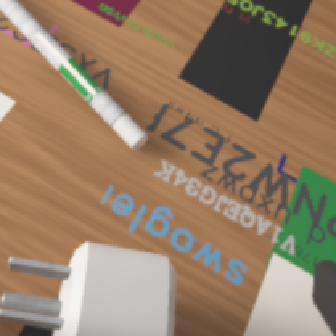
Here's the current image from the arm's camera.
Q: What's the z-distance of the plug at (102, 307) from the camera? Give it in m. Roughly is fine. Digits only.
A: 0.13
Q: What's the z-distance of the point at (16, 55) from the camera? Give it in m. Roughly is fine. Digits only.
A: 0.20
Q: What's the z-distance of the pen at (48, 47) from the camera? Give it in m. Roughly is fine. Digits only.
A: 0.20
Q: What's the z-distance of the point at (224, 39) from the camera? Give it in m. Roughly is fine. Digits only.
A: 0.23
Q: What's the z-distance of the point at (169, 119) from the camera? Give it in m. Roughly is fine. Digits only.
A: 0.20
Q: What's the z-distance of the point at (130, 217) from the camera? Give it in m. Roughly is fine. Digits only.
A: 0.18
